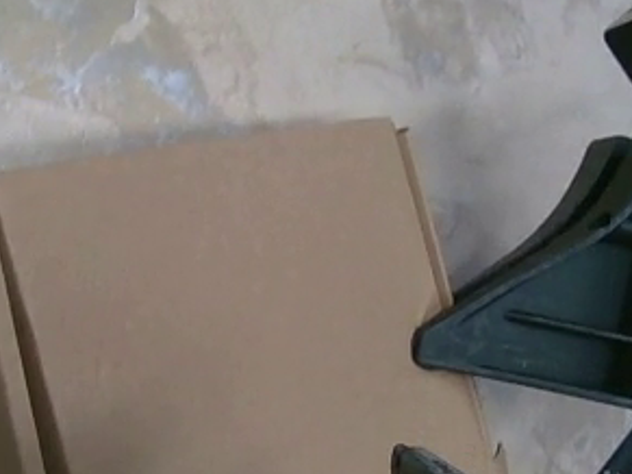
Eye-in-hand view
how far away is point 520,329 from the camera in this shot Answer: 30.6 centimeters
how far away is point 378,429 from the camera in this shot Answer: 26.3 centimeters
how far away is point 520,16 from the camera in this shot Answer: 48.6 centimeters
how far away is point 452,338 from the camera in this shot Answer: 29.9 centimeters
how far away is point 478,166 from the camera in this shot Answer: 41.8 centimeters
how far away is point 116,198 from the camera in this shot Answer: 18.3 centimeters
